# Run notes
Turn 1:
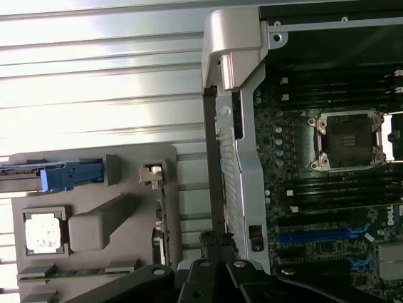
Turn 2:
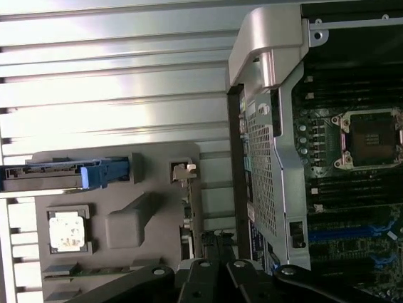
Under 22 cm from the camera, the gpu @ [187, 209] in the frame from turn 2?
no
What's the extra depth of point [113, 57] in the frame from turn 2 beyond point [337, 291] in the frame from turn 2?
~28.3 cm
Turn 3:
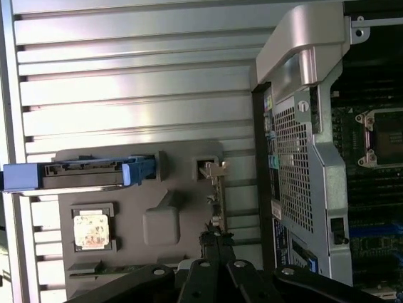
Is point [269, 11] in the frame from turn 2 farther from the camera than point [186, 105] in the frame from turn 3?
no
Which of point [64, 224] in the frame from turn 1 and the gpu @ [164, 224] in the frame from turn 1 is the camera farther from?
point [64, 224] in the frame from turn 1
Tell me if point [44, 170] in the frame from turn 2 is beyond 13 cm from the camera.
yes
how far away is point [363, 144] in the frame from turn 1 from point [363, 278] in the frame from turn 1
~17.3 cm
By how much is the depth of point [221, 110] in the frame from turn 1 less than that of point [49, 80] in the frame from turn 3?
15.1 cm
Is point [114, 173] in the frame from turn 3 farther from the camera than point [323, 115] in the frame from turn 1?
no
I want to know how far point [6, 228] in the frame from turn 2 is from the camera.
~36.7 cm
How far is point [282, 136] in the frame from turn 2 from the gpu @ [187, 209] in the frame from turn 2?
~13.3 cm
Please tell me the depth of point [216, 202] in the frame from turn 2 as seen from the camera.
~37.2 cm
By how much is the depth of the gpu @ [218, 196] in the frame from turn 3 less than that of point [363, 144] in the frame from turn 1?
4.7 cm
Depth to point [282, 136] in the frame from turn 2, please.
~21.9 cm
